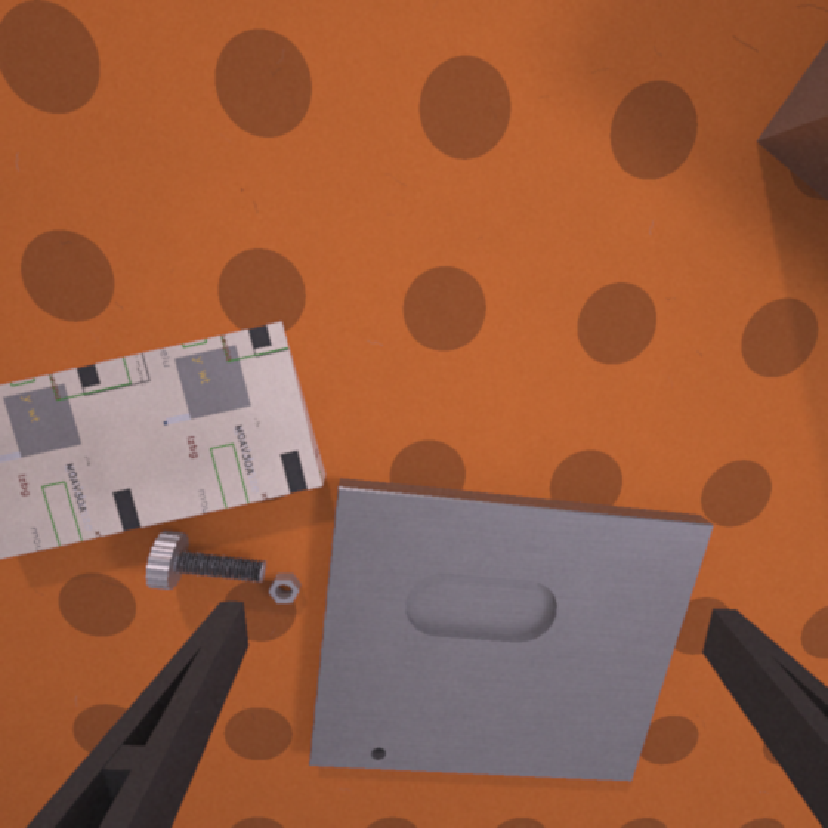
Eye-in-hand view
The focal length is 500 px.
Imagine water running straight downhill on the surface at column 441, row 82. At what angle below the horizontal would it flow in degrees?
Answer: 0°.
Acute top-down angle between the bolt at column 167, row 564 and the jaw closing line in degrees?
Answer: 10°.
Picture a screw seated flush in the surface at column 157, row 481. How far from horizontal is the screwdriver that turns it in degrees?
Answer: 79°.
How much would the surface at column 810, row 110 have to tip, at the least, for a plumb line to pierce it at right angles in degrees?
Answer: 90°.
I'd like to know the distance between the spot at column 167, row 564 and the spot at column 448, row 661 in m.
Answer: 0.11 m.
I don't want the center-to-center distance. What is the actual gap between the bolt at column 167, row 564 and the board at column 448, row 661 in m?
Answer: 0.02 m.
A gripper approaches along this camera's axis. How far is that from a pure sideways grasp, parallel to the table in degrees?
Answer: 74°.
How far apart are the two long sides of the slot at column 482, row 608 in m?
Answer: 0.03 m.
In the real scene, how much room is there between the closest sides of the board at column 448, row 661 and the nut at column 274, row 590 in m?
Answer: 0.01 m.
